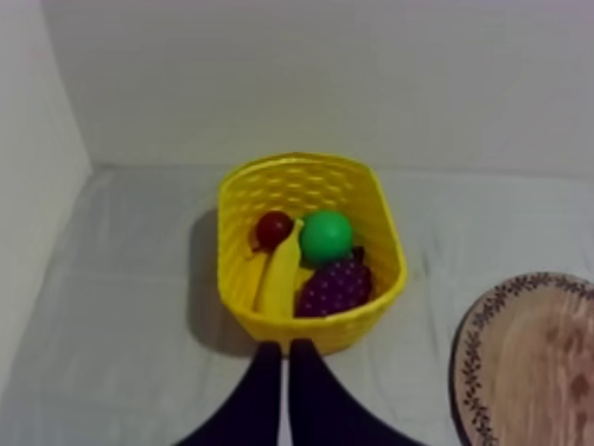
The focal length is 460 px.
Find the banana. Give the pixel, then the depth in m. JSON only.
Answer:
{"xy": [279, 279], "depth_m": 0.534}

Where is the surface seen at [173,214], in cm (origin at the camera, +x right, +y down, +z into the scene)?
(-17.3, -1.3, 63.1)

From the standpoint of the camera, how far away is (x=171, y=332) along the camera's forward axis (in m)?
0.511

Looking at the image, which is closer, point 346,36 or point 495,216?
point 346,36

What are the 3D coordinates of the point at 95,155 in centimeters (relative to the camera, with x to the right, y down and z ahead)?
(-32.6, -11.0, 68.9)

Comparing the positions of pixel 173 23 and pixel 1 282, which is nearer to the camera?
pixel 1 282

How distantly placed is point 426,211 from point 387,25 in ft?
0.869

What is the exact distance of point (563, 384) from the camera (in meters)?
0.456

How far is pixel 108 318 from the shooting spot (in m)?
0.519

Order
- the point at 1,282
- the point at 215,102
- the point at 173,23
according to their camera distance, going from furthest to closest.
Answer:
the point at 215,102 > the point at 173,23 > the point at 1,282

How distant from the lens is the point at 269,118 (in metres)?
0.649

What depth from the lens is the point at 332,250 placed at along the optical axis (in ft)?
1.764

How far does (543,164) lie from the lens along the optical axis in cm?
69.0

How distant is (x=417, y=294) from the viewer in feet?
1.803

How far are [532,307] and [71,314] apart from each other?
23.05 inches

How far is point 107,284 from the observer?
0.552 meters

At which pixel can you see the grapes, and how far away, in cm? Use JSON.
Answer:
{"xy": [336, 290], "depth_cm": 48.5}

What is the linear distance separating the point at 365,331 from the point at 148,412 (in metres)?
0.247

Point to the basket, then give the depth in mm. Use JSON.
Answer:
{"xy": [350, 327], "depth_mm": 433}

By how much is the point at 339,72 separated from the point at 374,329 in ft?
1.103
